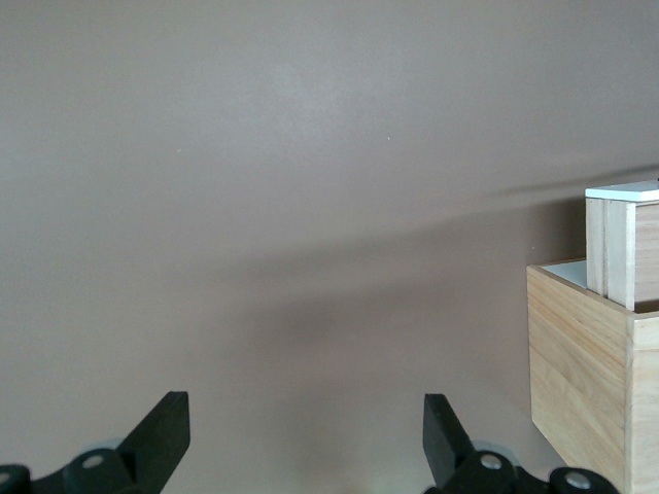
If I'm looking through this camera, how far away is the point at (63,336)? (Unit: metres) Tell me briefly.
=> Depth: 0.573 metres.
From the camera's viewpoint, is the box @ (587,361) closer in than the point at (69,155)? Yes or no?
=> yes
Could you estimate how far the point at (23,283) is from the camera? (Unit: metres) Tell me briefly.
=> 0.553 metres, roughly.
